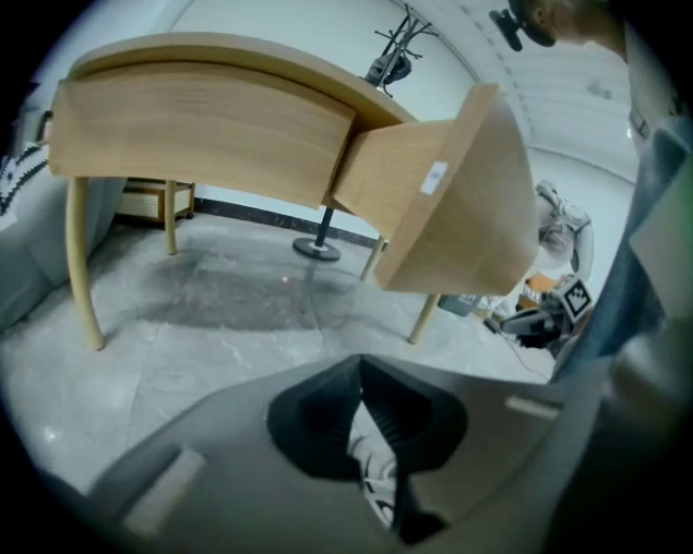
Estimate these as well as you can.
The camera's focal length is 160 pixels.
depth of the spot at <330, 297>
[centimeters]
59.0 centimeters
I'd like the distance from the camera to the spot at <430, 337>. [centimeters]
56.3 centimeters
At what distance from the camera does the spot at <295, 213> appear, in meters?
1.058 meters
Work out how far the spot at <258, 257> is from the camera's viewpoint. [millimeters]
641 millimeters
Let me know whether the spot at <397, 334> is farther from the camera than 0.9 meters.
no
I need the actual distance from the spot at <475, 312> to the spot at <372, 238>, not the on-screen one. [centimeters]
98.8 centimeters
